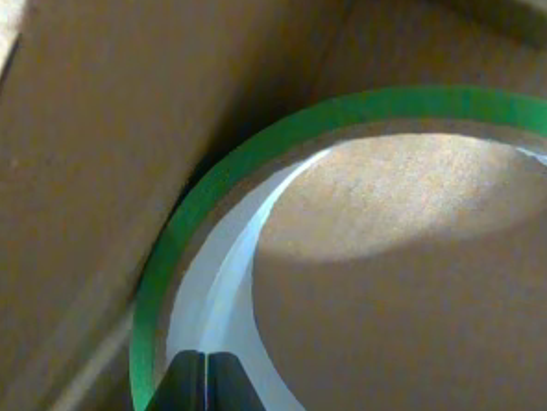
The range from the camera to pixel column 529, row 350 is 133 millimetres.
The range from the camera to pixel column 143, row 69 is 64 millimetres.
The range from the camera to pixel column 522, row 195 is 128 millimetres.
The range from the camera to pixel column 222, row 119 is 96 millimetres.
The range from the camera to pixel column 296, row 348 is 145 millimetres.
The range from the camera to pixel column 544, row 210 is 128 millimetres.
